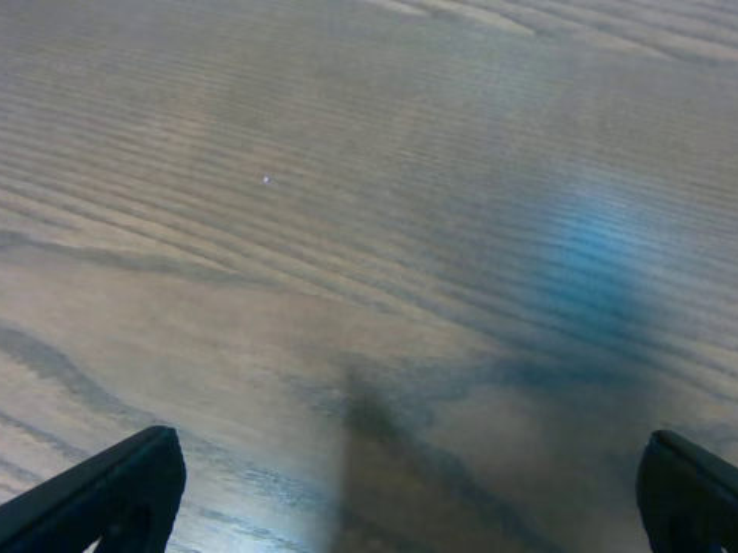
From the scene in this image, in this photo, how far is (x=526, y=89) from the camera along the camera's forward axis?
25.1 cm

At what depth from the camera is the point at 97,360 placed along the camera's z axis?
0.207m

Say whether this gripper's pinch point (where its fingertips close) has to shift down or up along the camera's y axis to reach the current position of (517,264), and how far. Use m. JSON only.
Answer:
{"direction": "up", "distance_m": 0.039}

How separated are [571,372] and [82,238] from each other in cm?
21.9

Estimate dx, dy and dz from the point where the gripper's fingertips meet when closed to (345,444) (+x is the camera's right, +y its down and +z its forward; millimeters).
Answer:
(-15, 27, 88)

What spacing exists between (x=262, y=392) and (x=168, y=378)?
0.126 feet

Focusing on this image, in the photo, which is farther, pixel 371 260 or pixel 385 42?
pixel 385 42

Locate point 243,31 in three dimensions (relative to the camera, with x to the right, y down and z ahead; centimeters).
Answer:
(-7.1, -13.9, 28.8)

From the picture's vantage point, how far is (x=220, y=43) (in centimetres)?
28.5

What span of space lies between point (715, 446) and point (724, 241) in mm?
88

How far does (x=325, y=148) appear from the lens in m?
0.245

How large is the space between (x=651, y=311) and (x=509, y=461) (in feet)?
0.276

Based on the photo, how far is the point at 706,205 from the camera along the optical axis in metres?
0.211

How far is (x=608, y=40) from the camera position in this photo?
0.262m

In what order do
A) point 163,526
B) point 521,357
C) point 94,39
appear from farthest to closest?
point 94,39
point 521,357
point 163,526

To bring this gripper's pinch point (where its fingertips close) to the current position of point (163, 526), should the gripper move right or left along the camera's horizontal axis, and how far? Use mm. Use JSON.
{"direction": "left", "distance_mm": 44}

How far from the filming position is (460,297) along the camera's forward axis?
20.4cm

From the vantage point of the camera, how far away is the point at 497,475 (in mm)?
173

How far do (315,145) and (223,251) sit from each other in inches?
2.70

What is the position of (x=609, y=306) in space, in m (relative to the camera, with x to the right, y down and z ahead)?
(0.098, 0.012, 0.195)

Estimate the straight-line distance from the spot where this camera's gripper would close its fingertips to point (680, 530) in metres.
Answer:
0.049

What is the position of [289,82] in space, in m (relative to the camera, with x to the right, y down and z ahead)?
(-0.041, -0.103, 0.267)

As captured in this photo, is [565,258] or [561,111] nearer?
[565,258]

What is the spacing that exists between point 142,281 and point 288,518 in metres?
0.117

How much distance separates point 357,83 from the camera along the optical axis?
0.861 ft

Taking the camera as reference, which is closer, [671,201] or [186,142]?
[671,201]

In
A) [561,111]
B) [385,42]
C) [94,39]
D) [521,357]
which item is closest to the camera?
[521,357]
